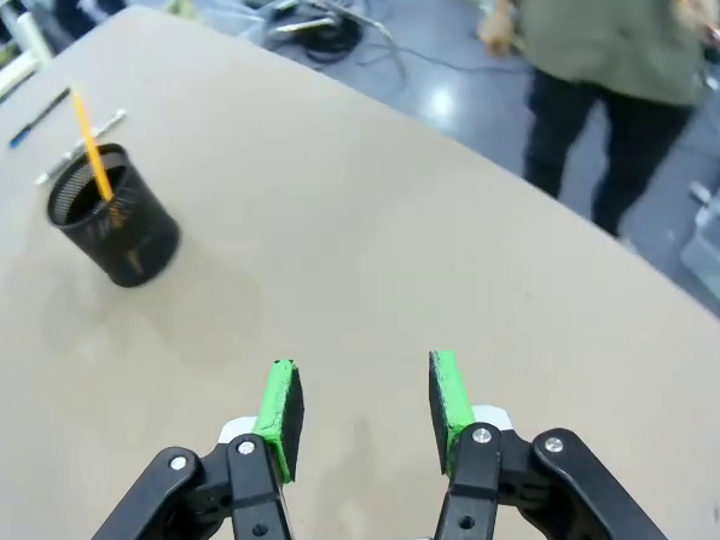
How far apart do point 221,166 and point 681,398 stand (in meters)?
0.451

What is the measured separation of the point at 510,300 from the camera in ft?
1.018

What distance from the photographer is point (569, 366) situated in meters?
0.282

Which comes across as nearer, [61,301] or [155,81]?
[61,301]

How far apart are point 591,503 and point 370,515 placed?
20.8 centimetres

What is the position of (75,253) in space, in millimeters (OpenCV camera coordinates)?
(-285, -19, 376)

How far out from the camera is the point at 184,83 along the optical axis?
0.489 metres

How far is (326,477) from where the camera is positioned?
26.3cm

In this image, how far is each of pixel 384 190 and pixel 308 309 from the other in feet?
0.406

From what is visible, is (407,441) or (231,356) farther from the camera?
(231,356)

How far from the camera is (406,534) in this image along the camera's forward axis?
0.240m

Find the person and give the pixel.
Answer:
(614,54)

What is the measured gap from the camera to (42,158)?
0.464m

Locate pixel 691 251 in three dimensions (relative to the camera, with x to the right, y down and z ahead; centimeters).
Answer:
(110.4, -6.8, 116.3)

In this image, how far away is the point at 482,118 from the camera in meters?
1.593

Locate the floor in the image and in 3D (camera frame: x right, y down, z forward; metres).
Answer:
[456, 97], at (0.392, -0.709, 1.673)

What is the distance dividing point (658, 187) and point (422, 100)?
0.986 metres

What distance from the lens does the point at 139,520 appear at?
7.4cm

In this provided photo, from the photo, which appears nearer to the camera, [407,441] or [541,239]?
[407,441]
